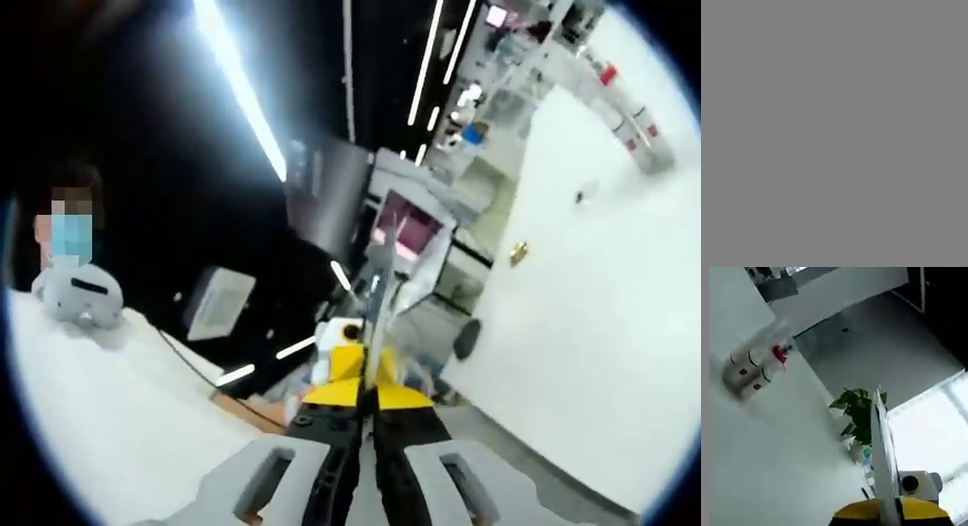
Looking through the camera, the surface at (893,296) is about 3.80 m away.
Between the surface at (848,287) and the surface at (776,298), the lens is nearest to the surface at (776,298).
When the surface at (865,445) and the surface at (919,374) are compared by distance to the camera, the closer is the surface at (865,445).
